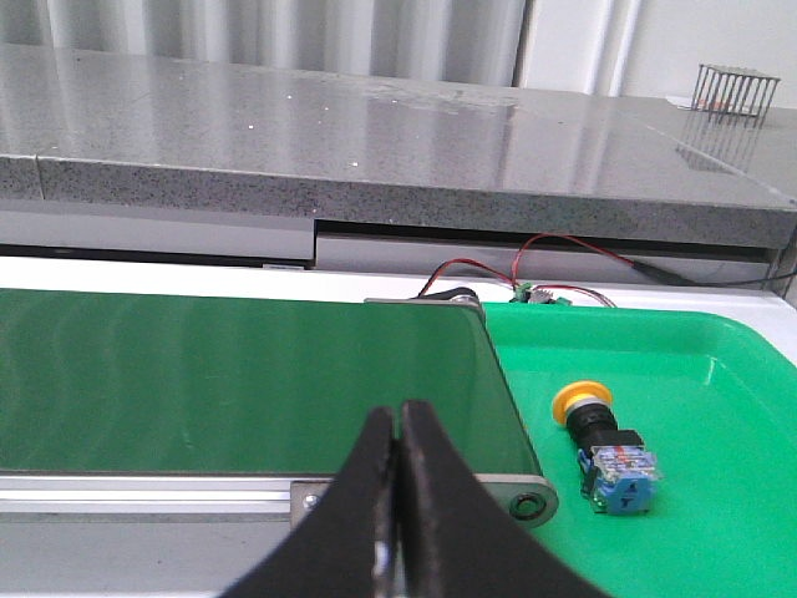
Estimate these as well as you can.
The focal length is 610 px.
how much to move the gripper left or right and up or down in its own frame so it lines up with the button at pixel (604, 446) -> right 4.4 in; down 5.3 in
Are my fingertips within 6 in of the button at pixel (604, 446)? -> no
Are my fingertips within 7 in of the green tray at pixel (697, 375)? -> no
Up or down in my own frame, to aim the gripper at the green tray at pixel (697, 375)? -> down
